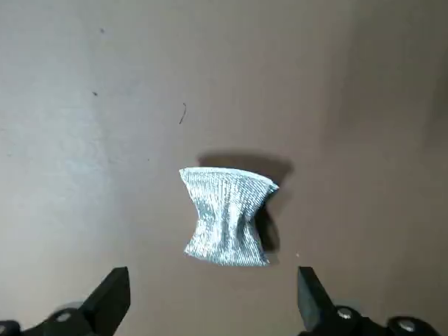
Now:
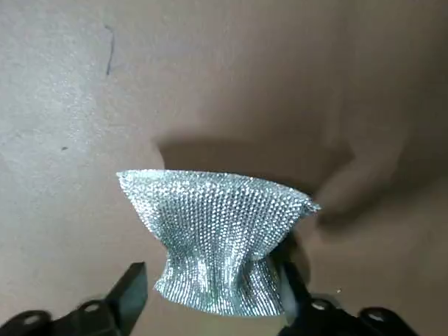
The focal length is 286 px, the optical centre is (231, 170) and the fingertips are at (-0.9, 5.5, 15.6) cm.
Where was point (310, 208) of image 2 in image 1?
[273, 187]
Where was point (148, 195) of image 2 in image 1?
[194, 181]
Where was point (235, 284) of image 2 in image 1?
[235, 235]
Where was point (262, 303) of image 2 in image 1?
[251, 251]
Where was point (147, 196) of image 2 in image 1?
[193, 181]
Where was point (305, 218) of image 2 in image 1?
[271, 195]
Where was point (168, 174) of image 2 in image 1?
[205, 169]
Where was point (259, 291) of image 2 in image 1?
[249, 242]
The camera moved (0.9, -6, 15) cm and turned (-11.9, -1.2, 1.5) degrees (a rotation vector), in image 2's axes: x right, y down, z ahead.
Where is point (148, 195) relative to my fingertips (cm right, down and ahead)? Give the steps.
Same point in image 1: (194, 181)
Lens distortion: small
Corrected for the turn = (194, 181) rotated by (11.9, 1.2, -1.5) degrees = (199, 122)
Disparity in y = 122 - 195 = -73 px
Pixels from centre = 122 - 170 = -48 px
Depth = (focal length * move down - pixels from centre * move ahead) / disparity = (286 * (-6) - (-48) * 15) / (-73) = (-1716 - (-720)) / (-73) = -996 / (-73) = 13.6 cm
Right of the camera = (x - centre x) * depth / focal length = (148 - 231) * 13.6 / 286 = -3.9 cm
Down from the camera = (y - centre y) * depth / focal length = (195 - 170) * 13.6 / 286 = 1.2 cm
From the fingertips = (right, down, depth) - fingertips = (-3.9, 1.2, 13.6) - (-0.9, 5.5, 15.6) = (-3.0, -4.3, -2.0) cm
Between the fingers? no
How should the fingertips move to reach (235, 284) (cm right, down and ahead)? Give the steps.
Same point in image 1: (235, 235)
Lens distortion: small
Corrected for the turn = (235, 235) rotated by (11.9, 1.2, -1.5) degrees = (242, 174)
Disparity in y = 174 - 284 = -110 px
Pixels from centre = 174 - 170 = 4 px
Depth = (focal length * move down - pixels from centre * move ahead) / disparity = (286 * (-6) - 4 * 15) / (-110) = (-1716 - 60) / (-110) = -1776 / (-110) = 16.1 cm
Right of the camera = (x - centre x) * depth / focal length = (235 - 231) * 16.1 / 286 = 0.2 cm
Down from the camera = (y - centre y) * depth / focal length = (284 - 170) * 16.1 / 286 = 6.4 cm
From the fingertips = (right, down, depth) - fingertips = (0.2, 6.4, 16.1) - (-0.9, 5.5, 15.6) = (1.1, 0.9, 0.5) cm
Between the fingers? maybe
